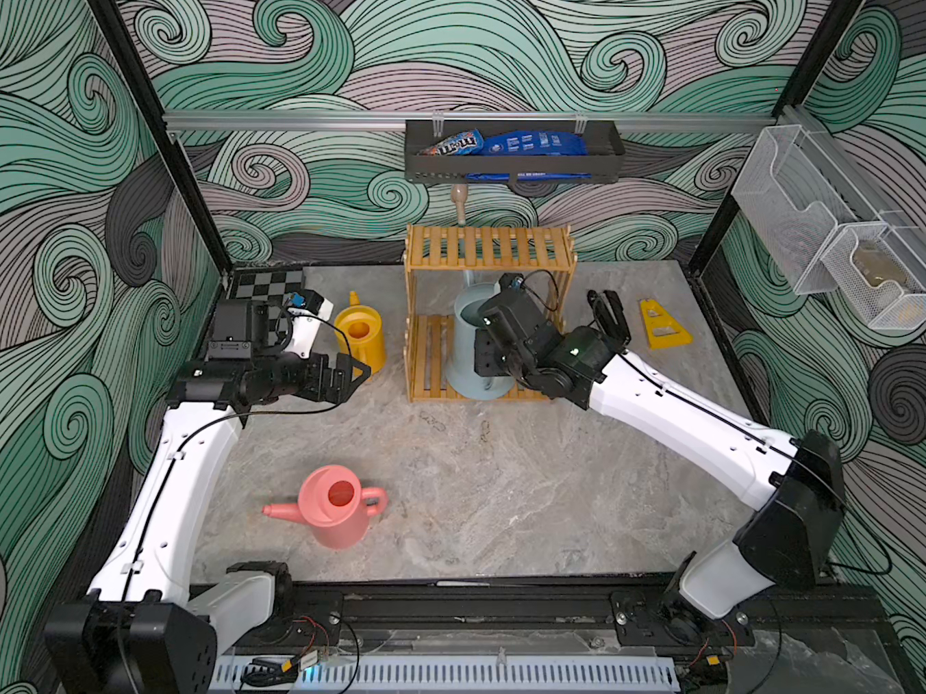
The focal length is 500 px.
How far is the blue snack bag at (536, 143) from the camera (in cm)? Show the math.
Physical span ≈ 19.9 cm
Endpoints: (484, 143), (587, 143)
Span in the image = 587 − 484 = 103 px
Distance = focal length × physical span ÷ span in the image = 500 × 19.9 ÷ 103 = 96.6 cm
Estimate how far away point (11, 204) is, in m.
0.653
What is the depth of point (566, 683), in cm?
70.0
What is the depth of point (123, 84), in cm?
89.2
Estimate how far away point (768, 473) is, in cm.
43.1
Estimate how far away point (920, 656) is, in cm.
70.0
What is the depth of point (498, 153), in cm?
93.9
